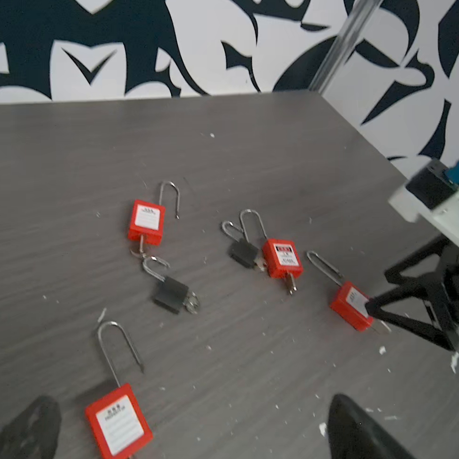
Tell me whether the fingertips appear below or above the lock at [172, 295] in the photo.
below
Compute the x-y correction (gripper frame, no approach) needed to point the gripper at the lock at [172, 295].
1.4 cm left, 11.8 cm down
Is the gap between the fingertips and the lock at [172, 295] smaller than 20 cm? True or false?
false
